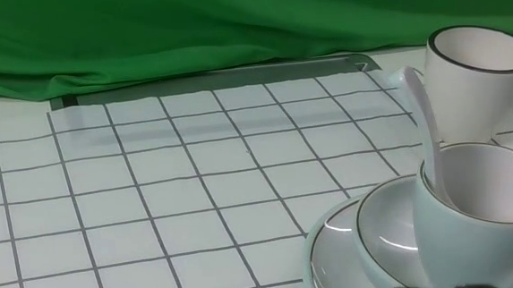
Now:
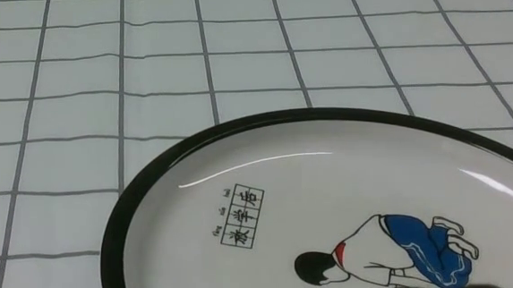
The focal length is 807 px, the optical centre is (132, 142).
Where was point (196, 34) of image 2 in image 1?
[3, 219]
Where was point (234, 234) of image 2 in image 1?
out of view
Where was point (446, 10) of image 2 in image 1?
[202, 174]
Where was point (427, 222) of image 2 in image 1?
out of view
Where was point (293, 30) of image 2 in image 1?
[83, 207]
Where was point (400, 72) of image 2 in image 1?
[169, 242]
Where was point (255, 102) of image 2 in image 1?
[56, 287]
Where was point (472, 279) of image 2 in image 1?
out of view
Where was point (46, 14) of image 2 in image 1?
out of view
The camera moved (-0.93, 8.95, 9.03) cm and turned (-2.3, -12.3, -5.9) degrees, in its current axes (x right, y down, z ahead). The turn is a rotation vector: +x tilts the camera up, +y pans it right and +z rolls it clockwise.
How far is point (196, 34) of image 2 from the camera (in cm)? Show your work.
Match in image 1: (3, 219)
Lens distortion: small
With the camera's turn undone = (3, 219) rotated by (2.3, 12.3, 5.9) degrees = (172, 181)
Shift in y = 181 - 34 = 147 px
Pixels from centre = 181 - 142 = 39 px
Depth = (focal length · move down - pixels from centre · move ahead) / shift = (807 · 8.95 - 39 · 9.03) / 147 = (7222.65 - 352.17) / 147 = 6870.48 / 147 = 46.7 cm
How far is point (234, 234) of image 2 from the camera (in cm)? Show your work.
Match in image 1: out of view, so can't triangulate
Depth by eye ≈ 31.7 cm
